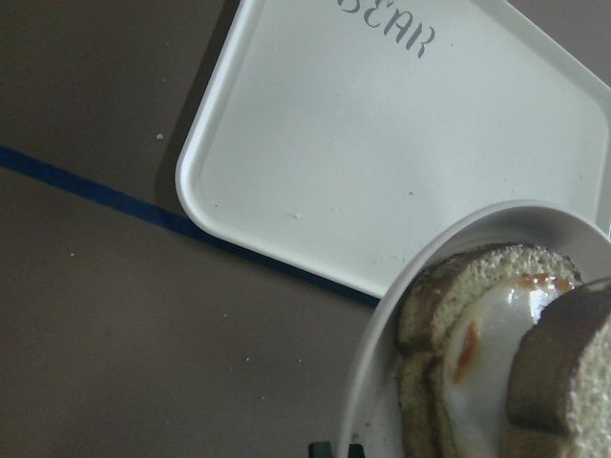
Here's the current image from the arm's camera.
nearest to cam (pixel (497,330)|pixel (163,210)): Pixel (497,330)
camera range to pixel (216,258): 258 mm
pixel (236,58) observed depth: 262 mm
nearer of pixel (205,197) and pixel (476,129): Pixel (205,197)
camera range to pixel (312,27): 287 mm
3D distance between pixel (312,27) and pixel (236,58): 60 mm
